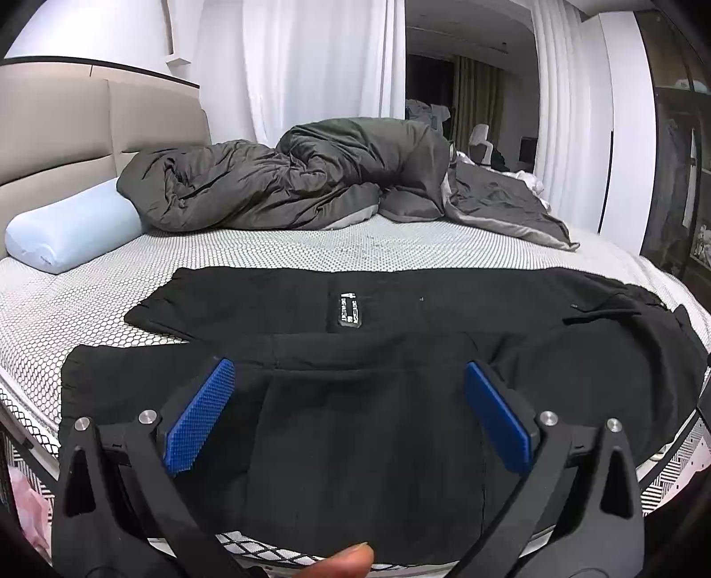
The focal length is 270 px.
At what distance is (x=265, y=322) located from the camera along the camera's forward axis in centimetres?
29.9

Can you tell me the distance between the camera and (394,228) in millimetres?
657

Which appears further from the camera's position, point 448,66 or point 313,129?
point 448,66

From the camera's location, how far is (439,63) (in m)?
3.026

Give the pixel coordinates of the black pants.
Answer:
(400,400)

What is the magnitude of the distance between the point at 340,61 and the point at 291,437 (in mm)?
2338

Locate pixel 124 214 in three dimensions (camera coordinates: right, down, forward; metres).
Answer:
(-0.629, -0.196, 0.573)

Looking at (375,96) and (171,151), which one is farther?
(375,96)

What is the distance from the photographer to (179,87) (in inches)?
52.99

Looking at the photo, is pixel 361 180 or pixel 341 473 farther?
pixel 361 180

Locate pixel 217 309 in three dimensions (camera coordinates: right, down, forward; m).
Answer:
(-0.159, 0.032, 0.314)

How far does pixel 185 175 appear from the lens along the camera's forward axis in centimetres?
74.0

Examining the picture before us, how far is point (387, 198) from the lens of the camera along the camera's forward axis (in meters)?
0.786

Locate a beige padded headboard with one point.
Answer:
(67, 124)

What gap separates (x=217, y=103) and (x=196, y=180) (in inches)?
65.42

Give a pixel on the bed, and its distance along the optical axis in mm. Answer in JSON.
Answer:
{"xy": [267, 248], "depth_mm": 540}

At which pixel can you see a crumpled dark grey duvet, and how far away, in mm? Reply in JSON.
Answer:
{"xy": [289, 178], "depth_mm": 693}

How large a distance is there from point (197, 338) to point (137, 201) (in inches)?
26.03

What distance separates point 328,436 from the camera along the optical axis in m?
0.145

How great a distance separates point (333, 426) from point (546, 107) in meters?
2.834

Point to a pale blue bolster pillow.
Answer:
[67,231]

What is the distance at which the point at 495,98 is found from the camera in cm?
307.0
